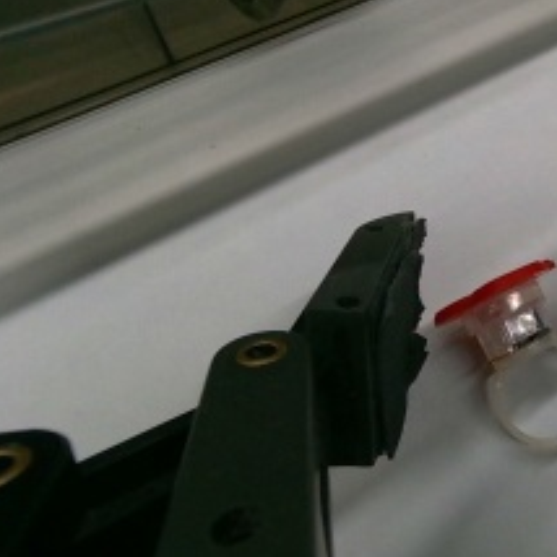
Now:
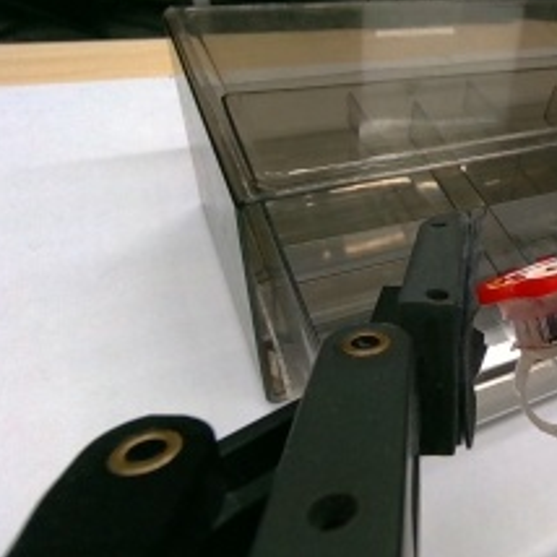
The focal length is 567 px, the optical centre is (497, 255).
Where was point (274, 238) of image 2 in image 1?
out of view
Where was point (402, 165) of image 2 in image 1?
out of view
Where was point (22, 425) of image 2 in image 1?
out of view
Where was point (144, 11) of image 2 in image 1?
out of view
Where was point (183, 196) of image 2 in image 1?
out of view
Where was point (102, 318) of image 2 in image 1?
out of view
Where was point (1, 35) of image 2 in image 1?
out of view
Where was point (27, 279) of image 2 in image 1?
out of view
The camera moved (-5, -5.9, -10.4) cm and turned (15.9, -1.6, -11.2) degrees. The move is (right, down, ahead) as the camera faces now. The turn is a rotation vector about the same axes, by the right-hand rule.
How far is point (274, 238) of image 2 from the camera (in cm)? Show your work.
In image 1: out of view, so can't triangulate
Estimated depth ~ 15.3 cm
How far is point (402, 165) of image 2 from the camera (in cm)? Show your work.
In image 1: out of view, so can't triangulate
Estimated depth ~ 17.8 cm
